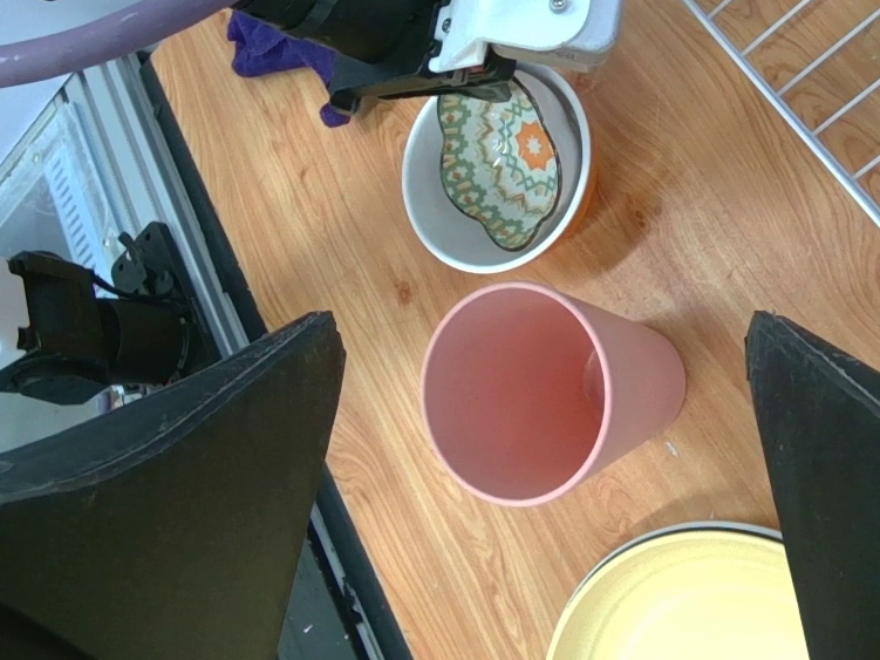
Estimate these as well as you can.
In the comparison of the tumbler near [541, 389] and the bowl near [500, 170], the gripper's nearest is the tumbler.
